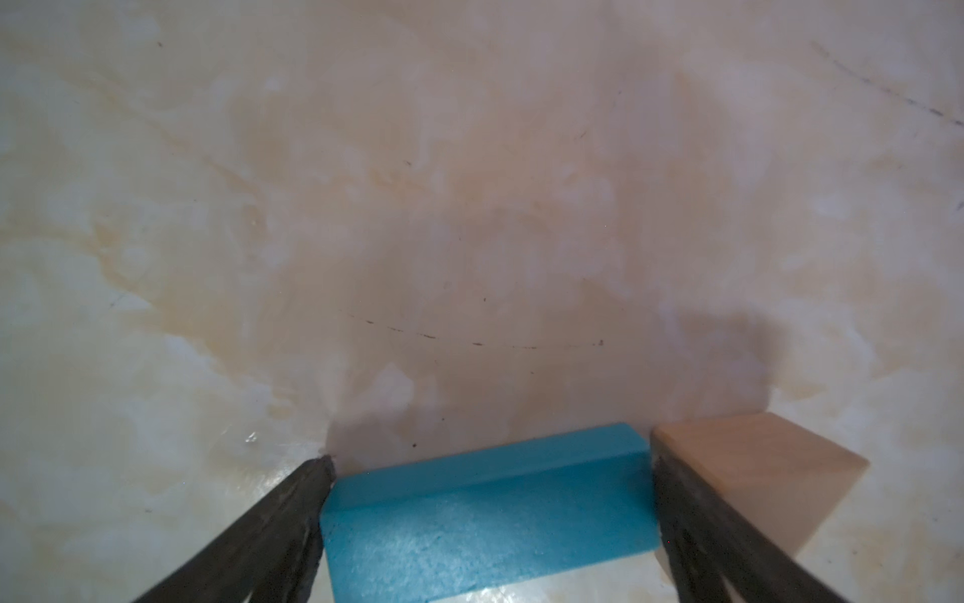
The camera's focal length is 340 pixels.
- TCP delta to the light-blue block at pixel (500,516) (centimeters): right by 0.4, down by 0.0, back by 0.9
